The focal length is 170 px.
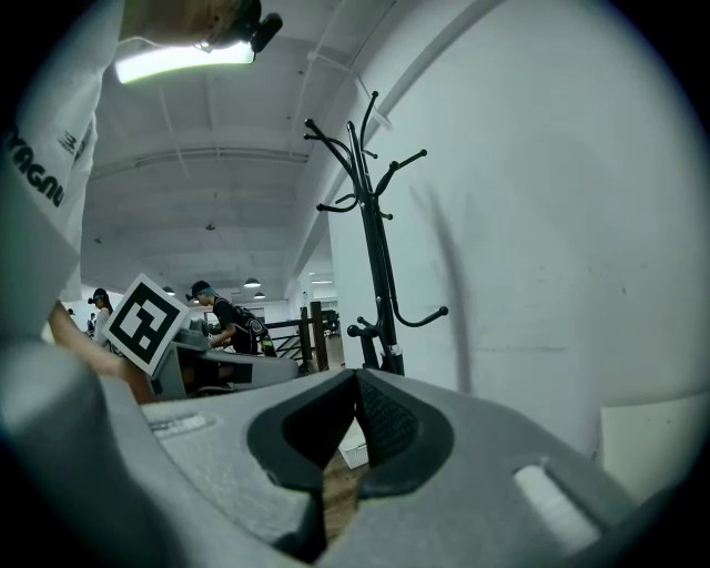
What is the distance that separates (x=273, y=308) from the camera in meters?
4.58

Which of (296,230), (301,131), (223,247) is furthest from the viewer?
(223,247)

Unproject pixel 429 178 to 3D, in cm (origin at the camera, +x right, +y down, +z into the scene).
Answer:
(30.4, -42.8, 58.2)

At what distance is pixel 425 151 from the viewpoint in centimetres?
41.3

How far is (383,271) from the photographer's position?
0.40 m

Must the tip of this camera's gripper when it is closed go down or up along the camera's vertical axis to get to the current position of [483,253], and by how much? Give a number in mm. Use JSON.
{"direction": "up", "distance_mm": 145}

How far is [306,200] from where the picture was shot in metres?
2.38

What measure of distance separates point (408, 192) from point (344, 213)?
2.478ft

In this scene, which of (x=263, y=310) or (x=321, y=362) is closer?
(x=321, y=362)

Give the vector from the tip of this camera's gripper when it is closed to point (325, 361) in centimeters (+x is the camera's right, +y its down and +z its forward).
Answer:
(-50.0, 129.1, 261.1)

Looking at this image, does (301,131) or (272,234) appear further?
(272,234)

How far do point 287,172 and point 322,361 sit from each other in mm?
3402

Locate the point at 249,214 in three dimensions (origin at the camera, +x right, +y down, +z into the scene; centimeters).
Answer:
(-246.3, -160.1, 336.1)

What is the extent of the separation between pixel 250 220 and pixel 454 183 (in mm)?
4355

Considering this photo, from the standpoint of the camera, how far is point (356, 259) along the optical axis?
3.903ft

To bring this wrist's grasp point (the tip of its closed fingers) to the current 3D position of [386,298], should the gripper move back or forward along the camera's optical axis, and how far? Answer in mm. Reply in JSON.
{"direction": "forward", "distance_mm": 282}

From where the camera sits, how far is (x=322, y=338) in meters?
2.74

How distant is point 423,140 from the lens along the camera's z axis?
57.4 centimetres

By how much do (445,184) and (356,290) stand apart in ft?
2.83

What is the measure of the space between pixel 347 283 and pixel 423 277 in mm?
764

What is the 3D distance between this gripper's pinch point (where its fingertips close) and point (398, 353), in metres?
0.31

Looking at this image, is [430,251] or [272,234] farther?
[272,234]

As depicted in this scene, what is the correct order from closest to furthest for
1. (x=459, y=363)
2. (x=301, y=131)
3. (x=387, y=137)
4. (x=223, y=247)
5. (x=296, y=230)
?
(x=459, y=363), (x=387, y=137), (x=301, y=131), (x=296, y=230), (x=223, y=247)

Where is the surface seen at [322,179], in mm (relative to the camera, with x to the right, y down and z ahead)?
(-382, -1219, 1755)

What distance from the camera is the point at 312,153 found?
211.8cm

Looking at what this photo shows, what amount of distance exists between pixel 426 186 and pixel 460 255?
32.4 centimetres

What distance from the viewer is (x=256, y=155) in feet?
6.61
